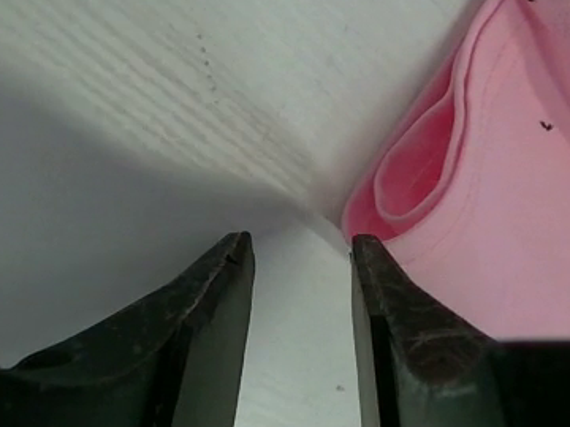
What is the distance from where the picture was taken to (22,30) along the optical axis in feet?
0.391

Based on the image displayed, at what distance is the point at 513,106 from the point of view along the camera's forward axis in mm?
182

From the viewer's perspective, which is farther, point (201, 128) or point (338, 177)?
point (338, 177)

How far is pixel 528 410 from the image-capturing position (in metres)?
0.032

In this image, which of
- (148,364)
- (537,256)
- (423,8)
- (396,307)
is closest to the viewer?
(148,364)

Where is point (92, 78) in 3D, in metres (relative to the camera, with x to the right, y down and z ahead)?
(-0.039, -0.028, 0.127)

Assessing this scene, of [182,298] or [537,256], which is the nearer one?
[182,298]

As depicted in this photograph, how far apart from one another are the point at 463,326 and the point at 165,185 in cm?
7.7

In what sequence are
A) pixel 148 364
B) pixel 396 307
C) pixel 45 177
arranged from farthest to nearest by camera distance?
pixel 45 177, pixel 396 307, pixel 148 364

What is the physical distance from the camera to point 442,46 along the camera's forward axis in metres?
0.169

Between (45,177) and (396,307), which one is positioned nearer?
(396,307)

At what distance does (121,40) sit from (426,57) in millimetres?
83

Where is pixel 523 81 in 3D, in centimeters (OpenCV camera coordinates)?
(7.2, -4.0, 18.2)

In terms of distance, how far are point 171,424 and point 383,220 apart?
96 millimetres

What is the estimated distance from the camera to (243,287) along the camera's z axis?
0.130 metres

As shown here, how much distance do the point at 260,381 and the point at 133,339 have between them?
89mm

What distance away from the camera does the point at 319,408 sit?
0.599 ft

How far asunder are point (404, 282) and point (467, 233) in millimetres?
87

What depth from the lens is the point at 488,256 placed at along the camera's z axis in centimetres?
19.6

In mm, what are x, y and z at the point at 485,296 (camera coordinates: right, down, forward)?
(65, 27, 200)

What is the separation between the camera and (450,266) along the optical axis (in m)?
0.188

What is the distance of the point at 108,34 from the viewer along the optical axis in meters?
0.127

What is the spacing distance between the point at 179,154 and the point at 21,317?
47mm
